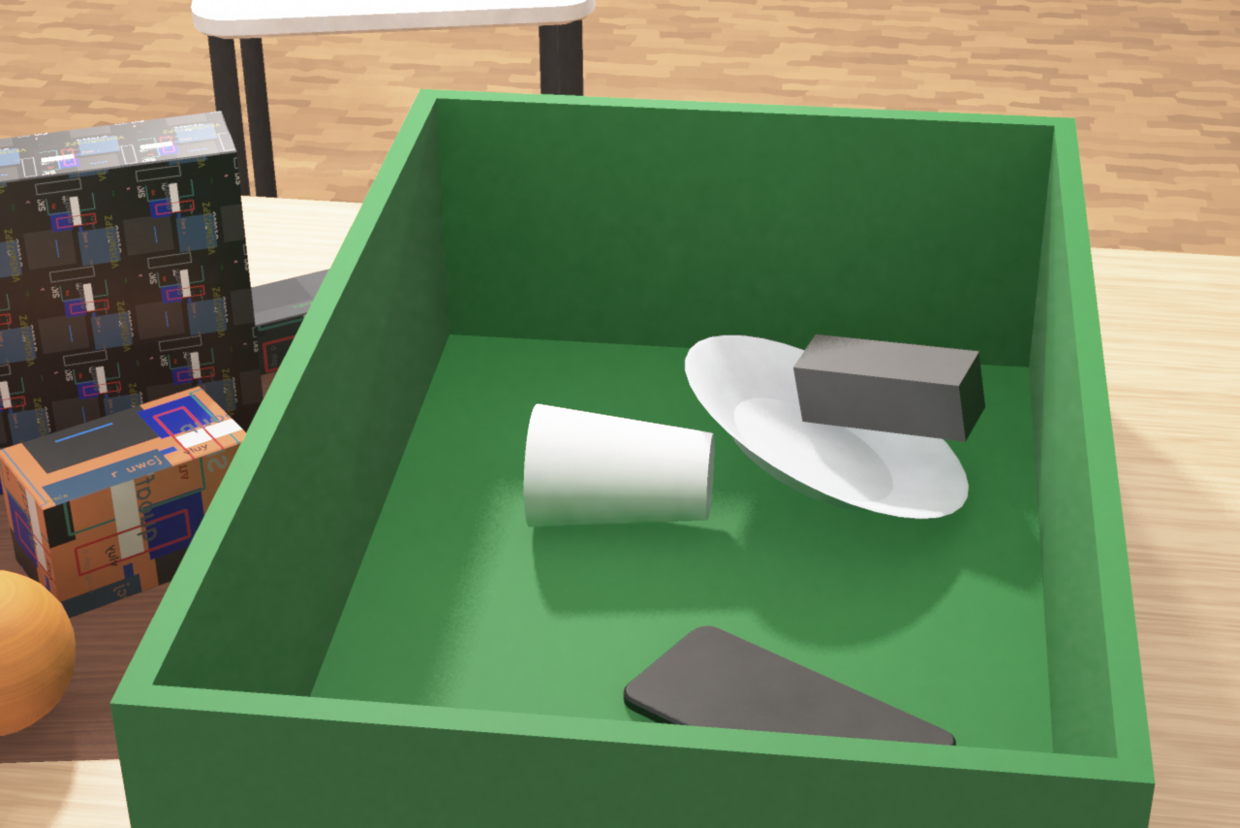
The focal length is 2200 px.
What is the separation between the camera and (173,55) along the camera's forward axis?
11.308ft

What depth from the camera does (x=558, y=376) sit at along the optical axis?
4.567ft

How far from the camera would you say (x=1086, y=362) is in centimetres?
107.4

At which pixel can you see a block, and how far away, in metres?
(890, 387), 1.250 metres

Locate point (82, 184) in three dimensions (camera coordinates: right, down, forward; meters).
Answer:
(-0.294, -0.125, 1.204)

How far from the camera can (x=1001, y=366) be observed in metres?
1.40

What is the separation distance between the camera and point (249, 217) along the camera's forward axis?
1592 mm

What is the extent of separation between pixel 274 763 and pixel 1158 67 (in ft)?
9.11

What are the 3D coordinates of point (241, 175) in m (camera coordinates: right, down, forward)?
(-0.424, -0.267, 2.461)

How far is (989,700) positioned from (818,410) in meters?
0.24

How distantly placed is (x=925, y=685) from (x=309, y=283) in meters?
0.52

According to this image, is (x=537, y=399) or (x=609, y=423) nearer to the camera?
(x=609, y=423)

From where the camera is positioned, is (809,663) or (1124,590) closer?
(1124,590)

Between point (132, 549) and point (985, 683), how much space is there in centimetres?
46.0

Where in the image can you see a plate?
(814, 451)

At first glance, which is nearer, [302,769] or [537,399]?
[302,769]

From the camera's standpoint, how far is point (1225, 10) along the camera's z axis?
11.735 feet

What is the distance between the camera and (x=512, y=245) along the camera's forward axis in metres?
1.40

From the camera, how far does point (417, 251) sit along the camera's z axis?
132.0 cm
